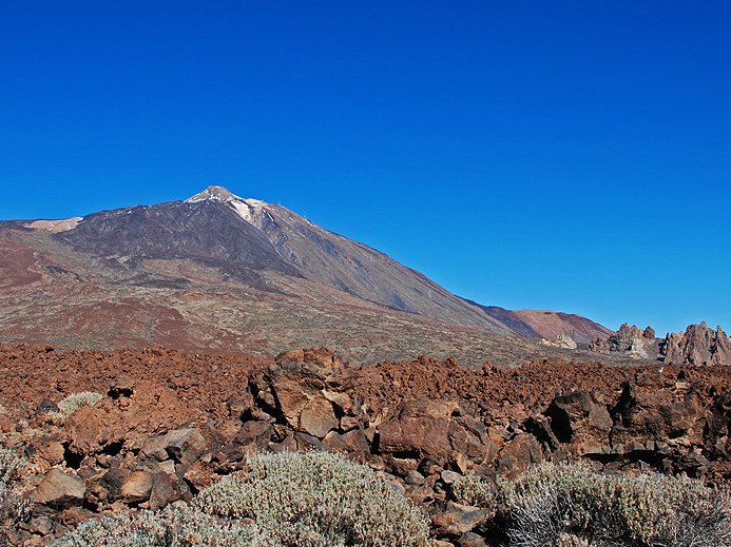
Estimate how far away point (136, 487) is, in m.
5.188
